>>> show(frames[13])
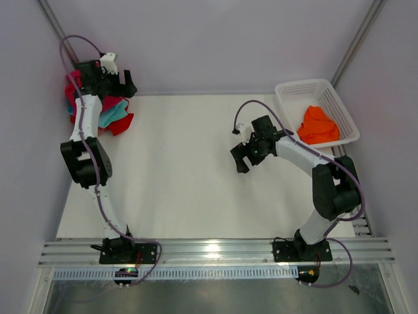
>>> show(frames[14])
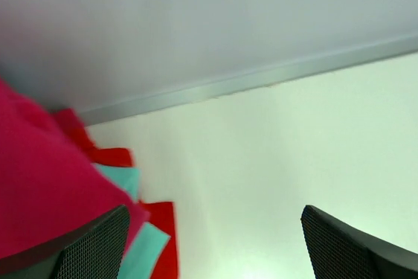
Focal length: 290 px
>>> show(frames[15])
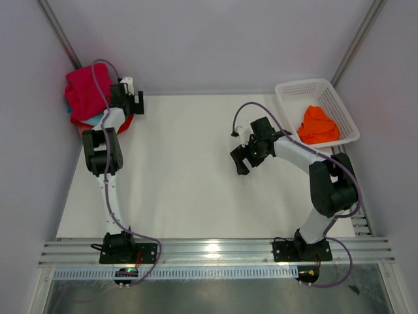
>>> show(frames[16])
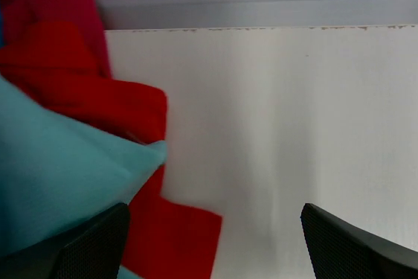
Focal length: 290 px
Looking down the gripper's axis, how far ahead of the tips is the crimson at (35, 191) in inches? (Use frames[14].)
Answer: 1.4
